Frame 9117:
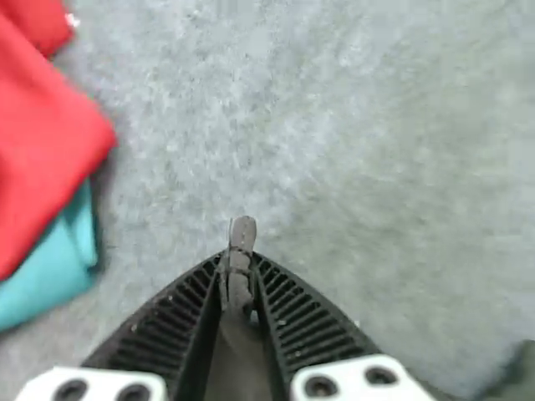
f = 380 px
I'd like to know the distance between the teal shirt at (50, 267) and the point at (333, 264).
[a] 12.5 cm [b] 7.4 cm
[a] 12.5 cm
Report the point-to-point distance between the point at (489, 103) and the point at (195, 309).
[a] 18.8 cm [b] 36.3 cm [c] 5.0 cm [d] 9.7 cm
[a] 18.8 cm
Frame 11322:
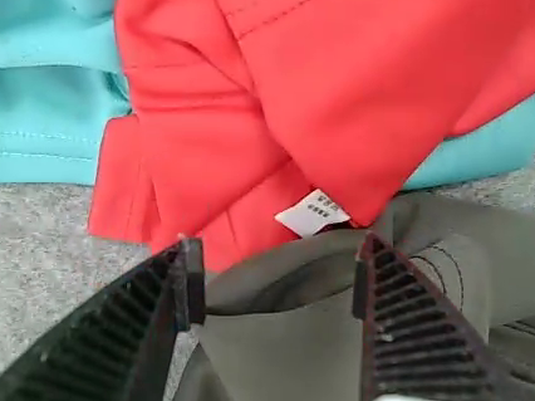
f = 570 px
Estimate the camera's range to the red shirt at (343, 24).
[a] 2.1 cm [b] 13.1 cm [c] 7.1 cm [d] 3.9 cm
[b] 13.1 cm
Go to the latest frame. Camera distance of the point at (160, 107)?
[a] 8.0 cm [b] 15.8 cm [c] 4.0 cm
[b] 15.8 cm
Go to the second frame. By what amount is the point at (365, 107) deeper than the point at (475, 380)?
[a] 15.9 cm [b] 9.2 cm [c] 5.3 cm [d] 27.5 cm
[c] 5.3 cm
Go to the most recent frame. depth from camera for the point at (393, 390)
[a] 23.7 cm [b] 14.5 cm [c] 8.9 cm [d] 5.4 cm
[c] 8.9 cm
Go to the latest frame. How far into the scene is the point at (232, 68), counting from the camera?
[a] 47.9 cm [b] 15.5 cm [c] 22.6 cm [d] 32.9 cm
[b] 15.5 cm
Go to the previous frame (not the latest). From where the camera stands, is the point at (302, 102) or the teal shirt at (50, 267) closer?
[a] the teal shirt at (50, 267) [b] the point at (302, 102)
[a] the teal shirt at (50, 267)
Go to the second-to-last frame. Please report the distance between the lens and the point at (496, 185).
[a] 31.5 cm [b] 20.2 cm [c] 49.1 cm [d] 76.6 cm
[b] 20.2 cm
